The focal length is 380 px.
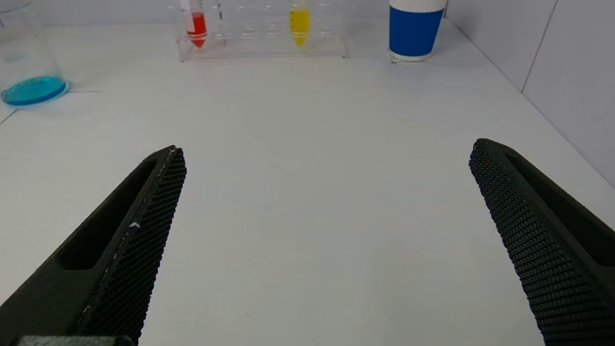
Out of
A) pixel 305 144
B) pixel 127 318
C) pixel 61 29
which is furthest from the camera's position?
pixel 61 29

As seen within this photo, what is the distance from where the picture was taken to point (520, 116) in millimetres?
411

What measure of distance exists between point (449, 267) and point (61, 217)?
301 mm

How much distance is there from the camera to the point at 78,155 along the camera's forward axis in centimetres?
36.6

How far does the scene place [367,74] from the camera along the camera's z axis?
1.618 feet

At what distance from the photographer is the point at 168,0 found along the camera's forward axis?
0.65 metres

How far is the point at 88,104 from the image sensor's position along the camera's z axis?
44.3 centimetres

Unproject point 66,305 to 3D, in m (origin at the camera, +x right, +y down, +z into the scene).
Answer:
(-0.044, 0.024, 0.067)

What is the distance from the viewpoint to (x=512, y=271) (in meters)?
0.26

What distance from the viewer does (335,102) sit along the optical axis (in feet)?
1.44

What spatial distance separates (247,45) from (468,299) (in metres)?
0.45

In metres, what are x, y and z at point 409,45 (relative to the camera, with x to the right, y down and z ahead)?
(0.135, -0.169, 0.504)

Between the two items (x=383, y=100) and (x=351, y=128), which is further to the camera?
(x=383, y=100)

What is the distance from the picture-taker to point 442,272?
0.26 metres

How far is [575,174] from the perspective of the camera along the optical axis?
0.34 metres

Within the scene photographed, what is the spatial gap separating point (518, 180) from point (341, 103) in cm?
34.8

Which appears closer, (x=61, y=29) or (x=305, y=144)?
(x=305, y=144)

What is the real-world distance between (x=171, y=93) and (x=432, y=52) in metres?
0.37

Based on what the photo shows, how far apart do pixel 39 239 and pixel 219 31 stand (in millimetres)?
408

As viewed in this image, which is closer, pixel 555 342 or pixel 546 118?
pixel 555 342

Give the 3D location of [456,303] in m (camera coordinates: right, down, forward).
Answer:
(0.094, 0.082, 0.241)

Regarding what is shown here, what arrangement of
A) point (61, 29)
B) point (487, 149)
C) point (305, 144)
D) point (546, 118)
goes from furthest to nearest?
point (61, 29), point (546, 118), point (305, 144), point (487, 149)

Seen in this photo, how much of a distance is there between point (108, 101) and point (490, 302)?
446mm
